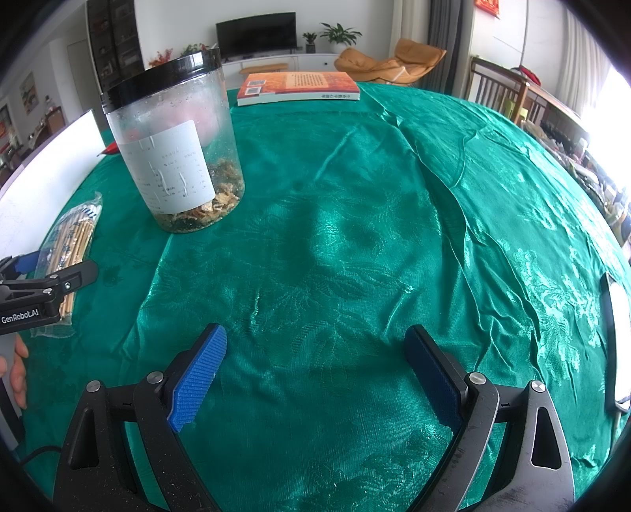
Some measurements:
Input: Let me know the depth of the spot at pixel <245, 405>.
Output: Looks like 95 millimetres.
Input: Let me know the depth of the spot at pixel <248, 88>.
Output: Looks like 339 millimetres.
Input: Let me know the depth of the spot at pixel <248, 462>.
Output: Looks like 78 millimetres.
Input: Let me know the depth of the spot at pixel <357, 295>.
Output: Looks like 130 millimetres.
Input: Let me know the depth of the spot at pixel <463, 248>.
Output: Looks like 147 millimetres.
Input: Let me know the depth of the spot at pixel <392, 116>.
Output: Looks like 294 millimetres.
